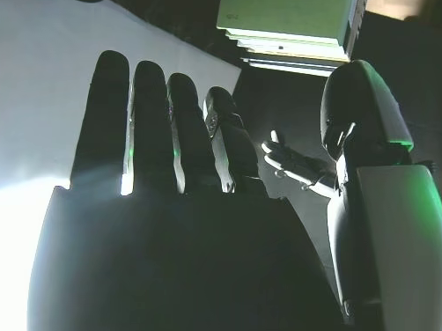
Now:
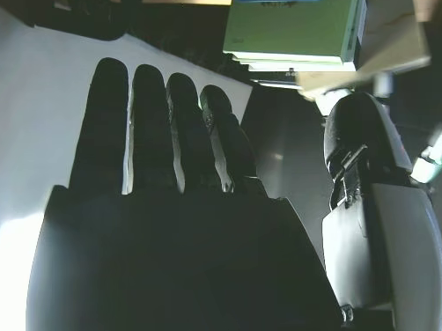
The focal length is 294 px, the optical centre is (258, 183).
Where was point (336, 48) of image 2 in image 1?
[333, 30]
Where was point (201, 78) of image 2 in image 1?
[188, 59]
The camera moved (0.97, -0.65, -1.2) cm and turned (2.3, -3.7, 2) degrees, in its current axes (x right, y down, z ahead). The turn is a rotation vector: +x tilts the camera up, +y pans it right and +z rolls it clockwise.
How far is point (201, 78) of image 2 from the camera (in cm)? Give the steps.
Same point in image 1: (188, 59)
Lens distortion: small
Without the rotation = (188, 59) rotated by (-2.3, 3.7, -2) degrees = (205, 76)
Parallax in x = 205 − 201 = 4 px, too small to triangulate
Depth ≈ 64.6 cm
